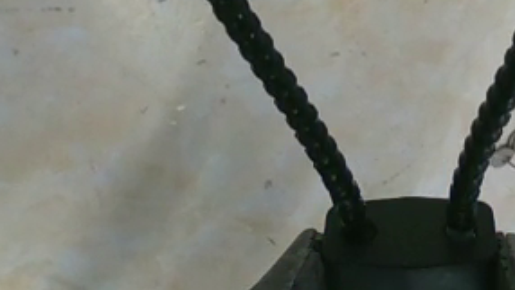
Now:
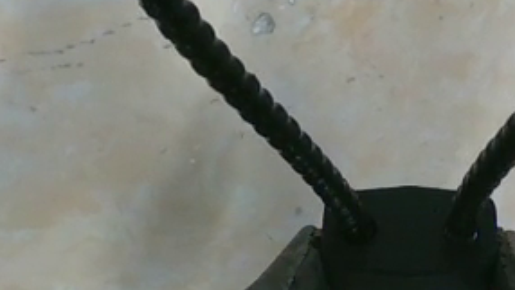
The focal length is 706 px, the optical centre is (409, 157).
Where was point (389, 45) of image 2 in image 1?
[375, 24]
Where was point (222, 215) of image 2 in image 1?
[194, 182]
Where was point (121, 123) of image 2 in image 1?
[105, 76]
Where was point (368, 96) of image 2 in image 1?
[349, 72]
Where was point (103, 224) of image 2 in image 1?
[73, 182]
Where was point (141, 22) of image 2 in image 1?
out of view
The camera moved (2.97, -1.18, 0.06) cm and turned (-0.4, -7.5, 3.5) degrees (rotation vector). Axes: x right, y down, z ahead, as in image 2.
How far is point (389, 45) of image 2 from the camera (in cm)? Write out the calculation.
Same point in image 1: (375, 24)
Lens distortion: small
Without the rotation = (375, 24) rotated by (0.4, 7.5, -3.5) degrees = (459, 18)
Parallax in x = 459 - 389 = 70 px
Pixels from centre = 459 - 409 = 50 px
Depth = (focal length * move right - pixels from centre * move ahead) / parallax = (706 * 2.97 - 50 * 0.06) / 70 = (2096.82 - 3) / 70 = 2093.82 / 70 = 29.9 cm
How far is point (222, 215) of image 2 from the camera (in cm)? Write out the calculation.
Same point in image 1: (194, 182)
Lens distortion: small
Without the rotation = (194, 182) rotated by (0.4, 7.5, -3.5) degrees = (293, 186)
Parallax in x = 293 - 222 = 71 px
Pixels from centre = 293 - 409 = -116 px
Depth = (focal length * move right - pixels from centre * move ahead) / parallax = (706 * 2.97 - (-116) * 0.06) / 71 = (2096.82 - (-6.96)) / 71 = 2103.78 / 71 = 29.6 cm
